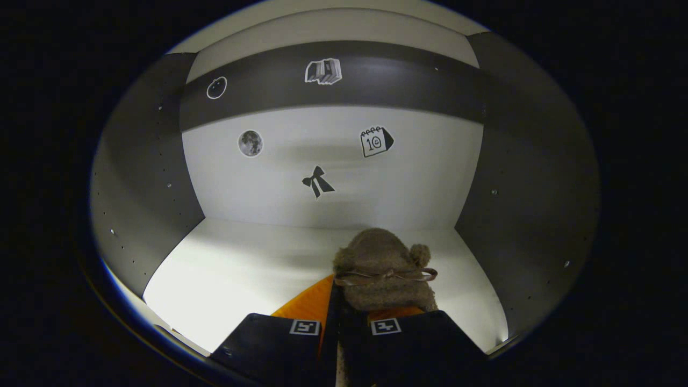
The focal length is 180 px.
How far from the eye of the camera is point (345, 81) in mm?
167

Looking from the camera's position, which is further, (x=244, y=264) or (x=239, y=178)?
(x=239, y=178)

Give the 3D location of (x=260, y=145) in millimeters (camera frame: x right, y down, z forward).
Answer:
(-120, -83, 212)

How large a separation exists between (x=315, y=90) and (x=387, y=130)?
0.11 metres

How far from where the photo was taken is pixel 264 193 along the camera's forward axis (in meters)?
0.25

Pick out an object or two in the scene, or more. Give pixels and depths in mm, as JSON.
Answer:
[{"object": "smooth white shelf", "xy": [242, 269], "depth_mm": 185}]

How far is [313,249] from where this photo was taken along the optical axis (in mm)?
233

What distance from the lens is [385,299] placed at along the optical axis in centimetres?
8.4

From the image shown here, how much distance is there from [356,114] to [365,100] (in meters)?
0.02

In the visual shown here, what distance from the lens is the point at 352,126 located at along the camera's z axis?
0.20 meters

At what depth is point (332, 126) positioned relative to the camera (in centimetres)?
19.8

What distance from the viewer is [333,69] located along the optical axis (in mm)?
158

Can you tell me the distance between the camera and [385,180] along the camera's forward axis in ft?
0.76

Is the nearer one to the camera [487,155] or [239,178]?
[487,155]

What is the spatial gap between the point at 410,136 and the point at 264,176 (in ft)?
0.71

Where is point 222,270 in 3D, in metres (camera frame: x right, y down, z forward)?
(-0.171, 0.116, 0.174)

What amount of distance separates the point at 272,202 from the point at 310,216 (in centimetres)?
6.7

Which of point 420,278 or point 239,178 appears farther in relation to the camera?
point 239,178
